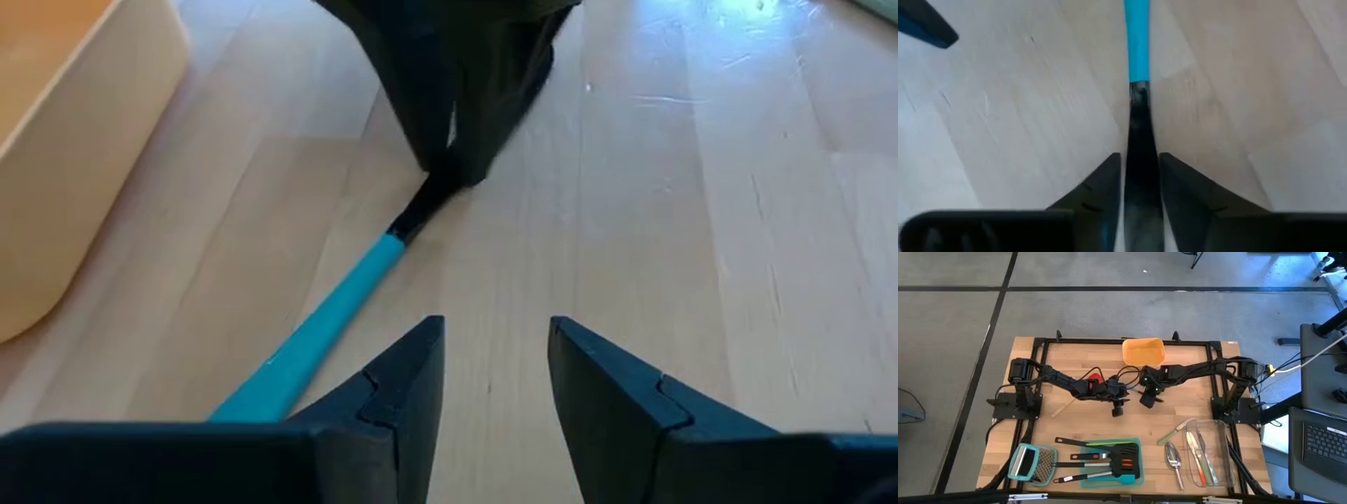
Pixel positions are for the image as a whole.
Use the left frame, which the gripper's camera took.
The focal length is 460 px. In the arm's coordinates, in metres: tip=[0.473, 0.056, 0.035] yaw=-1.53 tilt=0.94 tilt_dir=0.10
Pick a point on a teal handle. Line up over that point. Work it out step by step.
Teal handle: at (337, 308)
Spot straight below the gripper: (496, 385)
Offset right in the picture ≈ -0.054 m
Offset up in the picture ≈ 0.027 m
Picture right, in the arm's axes = (cos(yaw), sin(yaw)) = (cos(-1.53), sin(-1.53)) = (0.041, -0.999)
Picture up, in the arm's axes = (-sin(yaw), cos(yaw)) = (0.999, 0.041)
Move = offset right * picture right + offset up * picture up = -0.054 * (0.041, -0.999) + 0.027 * (0.999, 0.041) = (0.025, 0.055) m
Target = tip + move = (0.473, 0.056) + (0.025, 0.055) = (0.498, 0.111) m
Length of the move = sqrt(0.025^2 + 0.055^2) = 0.060 m
Lined up to begin with (within 0.02 m)? 0.060 >= 0.02, so no
